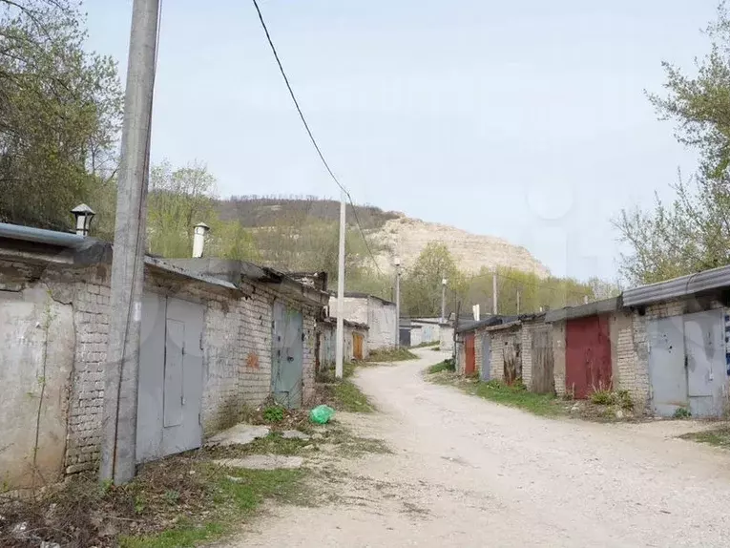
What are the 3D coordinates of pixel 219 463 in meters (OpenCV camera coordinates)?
(-1.70, 2.22, 7.99)

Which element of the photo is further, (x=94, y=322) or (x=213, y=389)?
(x=213, y=389)

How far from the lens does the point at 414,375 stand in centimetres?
3325

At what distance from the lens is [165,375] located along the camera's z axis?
27.6ft

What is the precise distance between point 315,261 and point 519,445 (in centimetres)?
3645

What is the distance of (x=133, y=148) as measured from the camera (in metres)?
6.22

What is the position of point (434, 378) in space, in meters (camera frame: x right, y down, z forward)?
(3.33, 4.99, 31.80)

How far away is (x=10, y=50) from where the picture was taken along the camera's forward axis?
12857 mm

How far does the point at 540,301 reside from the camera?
2576 inches

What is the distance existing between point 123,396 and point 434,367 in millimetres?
32313

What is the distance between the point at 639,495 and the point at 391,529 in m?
3.31

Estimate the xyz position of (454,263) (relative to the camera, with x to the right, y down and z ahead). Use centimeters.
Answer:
(960, -106, 7106)

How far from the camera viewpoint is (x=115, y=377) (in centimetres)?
596

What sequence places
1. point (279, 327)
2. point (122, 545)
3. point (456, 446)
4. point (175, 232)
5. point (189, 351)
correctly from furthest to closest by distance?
1. point (175, 232)
2. point (279, 327)
3. point (456, 446)
4. point (189, 351)
5. point (122, 545)

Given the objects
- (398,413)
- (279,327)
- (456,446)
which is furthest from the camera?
(398,413)

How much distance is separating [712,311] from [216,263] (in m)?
9.41

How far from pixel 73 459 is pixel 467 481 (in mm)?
4490

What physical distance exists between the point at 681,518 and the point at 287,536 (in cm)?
386

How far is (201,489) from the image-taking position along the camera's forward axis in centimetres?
651

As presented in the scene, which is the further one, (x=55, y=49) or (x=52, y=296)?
(x=55, y=49)

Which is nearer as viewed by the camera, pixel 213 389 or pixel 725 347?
pixel 213 389

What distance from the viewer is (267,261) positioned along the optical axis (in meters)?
46.1

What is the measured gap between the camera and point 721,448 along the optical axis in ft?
32.9
